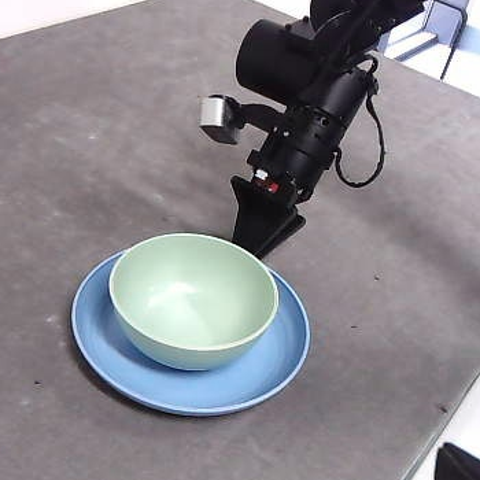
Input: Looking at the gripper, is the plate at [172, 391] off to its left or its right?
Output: Left, that's it.
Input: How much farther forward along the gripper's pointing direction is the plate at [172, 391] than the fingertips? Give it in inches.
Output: 13.1in more.
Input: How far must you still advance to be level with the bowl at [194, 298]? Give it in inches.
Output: Estimated 16.9in.
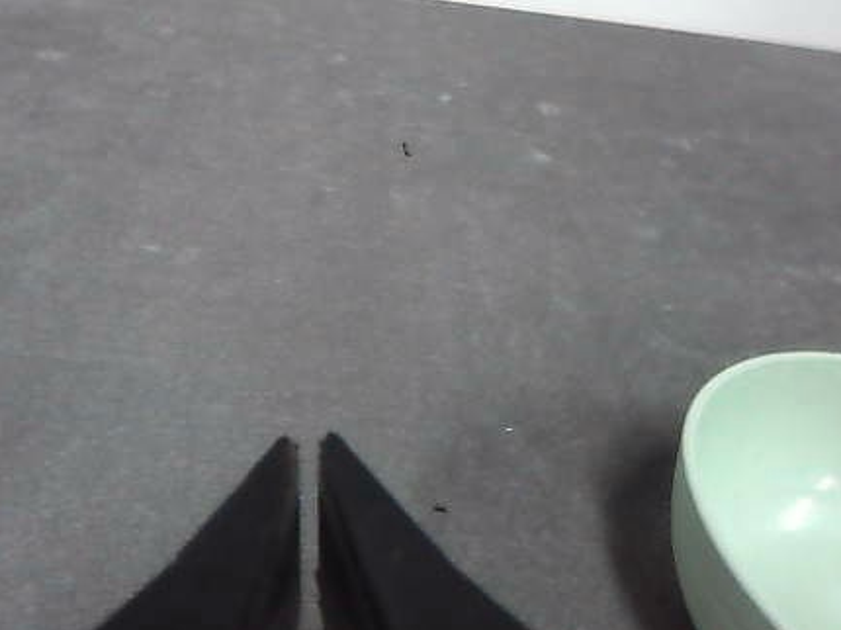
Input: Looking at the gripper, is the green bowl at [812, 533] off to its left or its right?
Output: Right, that's it.
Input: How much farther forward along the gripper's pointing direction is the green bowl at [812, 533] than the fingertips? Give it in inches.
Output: 4.9in more.
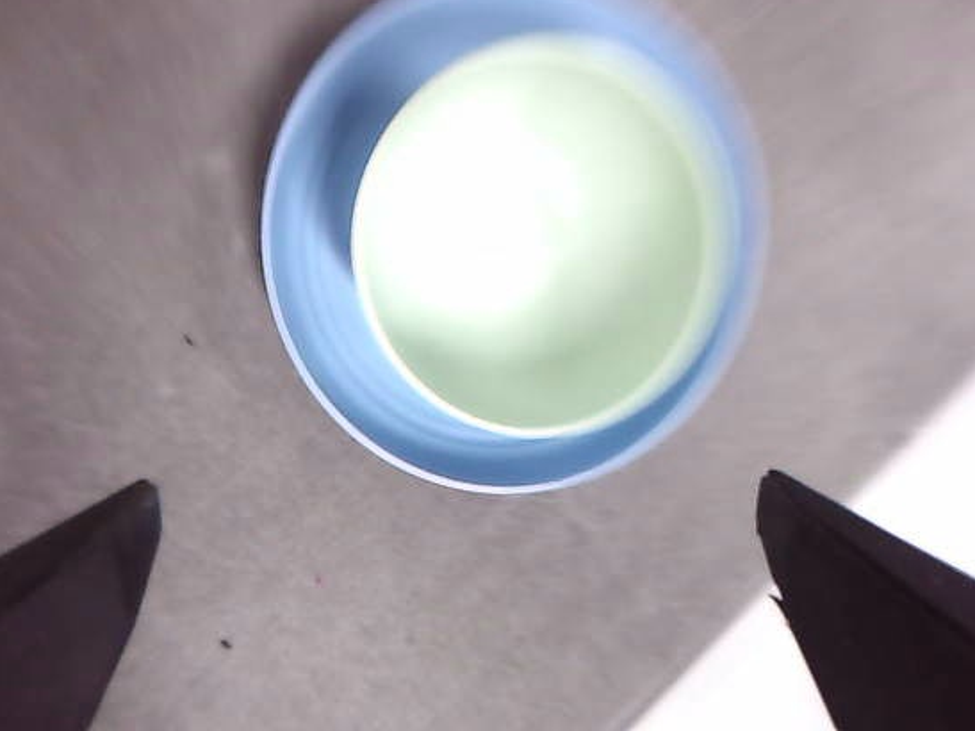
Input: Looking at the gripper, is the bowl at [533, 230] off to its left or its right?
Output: Right, that's it.
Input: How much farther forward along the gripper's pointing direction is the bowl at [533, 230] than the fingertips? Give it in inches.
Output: 9.1in more.
